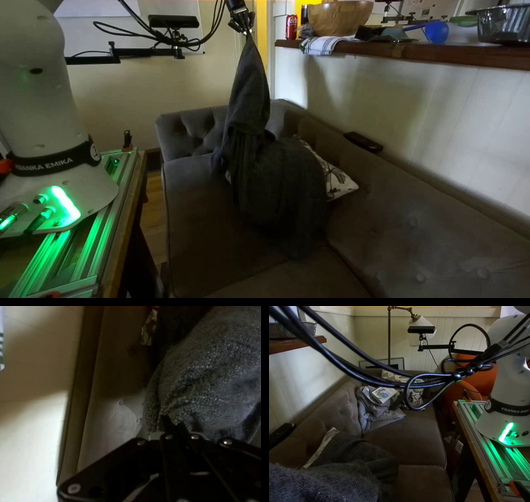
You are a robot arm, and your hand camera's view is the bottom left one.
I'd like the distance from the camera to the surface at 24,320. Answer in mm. around 427 millimetres
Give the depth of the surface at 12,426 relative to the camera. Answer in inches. around 18.1 inches
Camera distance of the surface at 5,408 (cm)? around 42.9 centimetres
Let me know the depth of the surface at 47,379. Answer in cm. around 52.7 centimetres
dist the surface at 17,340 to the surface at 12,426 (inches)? around 7.5 inches
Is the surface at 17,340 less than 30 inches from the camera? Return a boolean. true
